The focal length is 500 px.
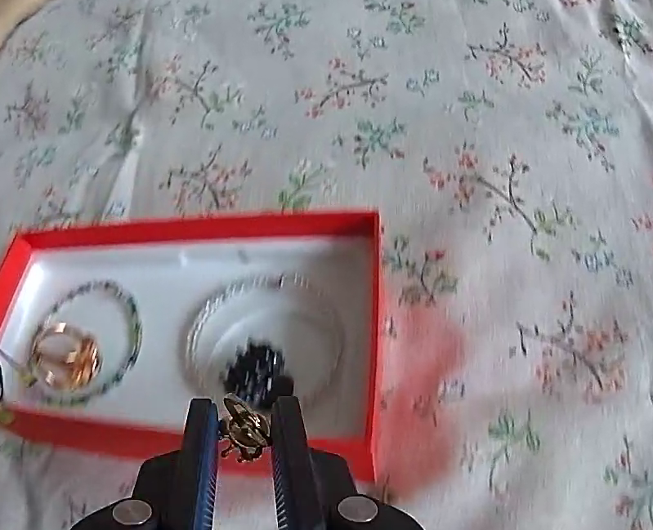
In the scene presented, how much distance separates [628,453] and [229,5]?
1.243ft

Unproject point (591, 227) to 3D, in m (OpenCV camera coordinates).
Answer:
(0.136, -0.020, 0.231)

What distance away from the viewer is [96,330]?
0.671 ft

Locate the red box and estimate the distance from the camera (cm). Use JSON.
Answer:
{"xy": [373, 323], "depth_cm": 16.6}

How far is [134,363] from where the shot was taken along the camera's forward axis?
19.3 cm

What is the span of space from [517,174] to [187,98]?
0.714ft

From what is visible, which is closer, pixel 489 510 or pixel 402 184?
pixel 489 510

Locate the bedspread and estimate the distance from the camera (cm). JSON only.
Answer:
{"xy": [548, 127], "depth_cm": 26.6}

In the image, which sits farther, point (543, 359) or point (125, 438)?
point (543, 359)

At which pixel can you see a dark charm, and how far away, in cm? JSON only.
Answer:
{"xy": [258, 368], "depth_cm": 17.0}

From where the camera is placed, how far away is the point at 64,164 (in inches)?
12.56

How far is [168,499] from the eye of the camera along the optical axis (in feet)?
0.252

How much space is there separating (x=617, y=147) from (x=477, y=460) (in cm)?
19.4

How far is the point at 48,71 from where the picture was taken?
36.5 centimetres

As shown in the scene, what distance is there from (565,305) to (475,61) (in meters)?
0.174

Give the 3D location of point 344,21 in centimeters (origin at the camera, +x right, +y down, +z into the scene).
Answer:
(1.7, -17.1, 32.6)

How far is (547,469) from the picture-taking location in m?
0.171

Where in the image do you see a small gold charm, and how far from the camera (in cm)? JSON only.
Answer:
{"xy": [246, 427], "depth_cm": 11.6}

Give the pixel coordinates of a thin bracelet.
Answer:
(131, 319)

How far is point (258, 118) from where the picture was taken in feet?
1.022

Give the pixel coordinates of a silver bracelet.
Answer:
[205,327]

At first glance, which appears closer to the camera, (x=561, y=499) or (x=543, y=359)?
(x=561, y=499)

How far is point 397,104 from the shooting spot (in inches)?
11.68
